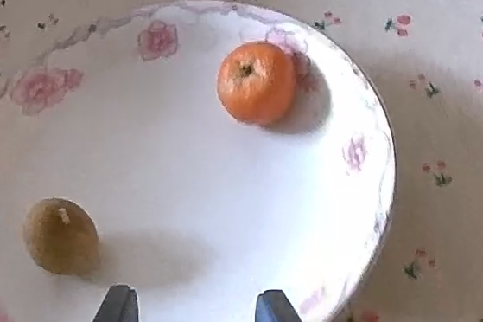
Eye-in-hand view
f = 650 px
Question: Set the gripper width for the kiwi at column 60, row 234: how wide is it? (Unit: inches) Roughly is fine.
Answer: 1 in.

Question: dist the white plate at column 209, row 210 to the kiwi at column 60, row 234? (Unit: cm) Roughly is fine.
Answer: 6 cm.

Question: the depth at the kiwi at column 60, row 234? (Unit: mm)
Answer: 240 mm.

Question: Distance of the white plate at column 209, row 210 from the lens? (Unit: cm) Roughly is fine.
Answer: 26 cm.

